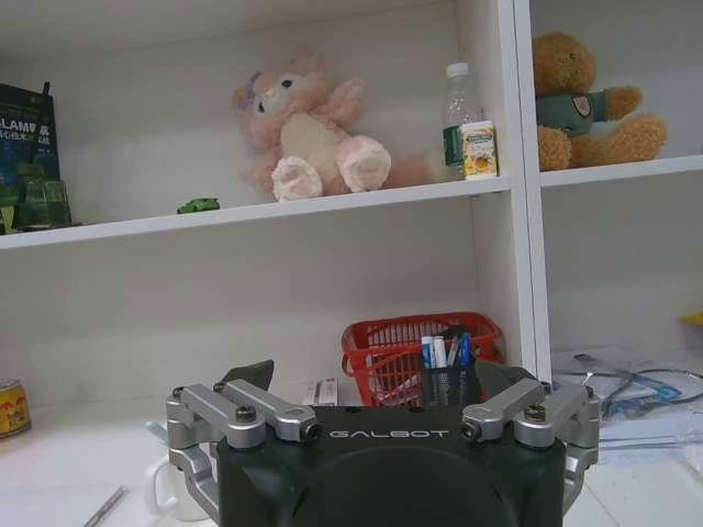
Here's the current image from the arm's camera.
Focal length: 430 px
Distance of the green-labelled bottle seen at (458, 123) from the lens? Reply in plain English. Approximately 0.642 m.
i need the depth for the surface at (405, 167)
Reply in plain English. The depth is 0.729 m.
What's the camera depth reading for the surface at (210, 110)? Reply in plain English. It's about 0.797 m away.
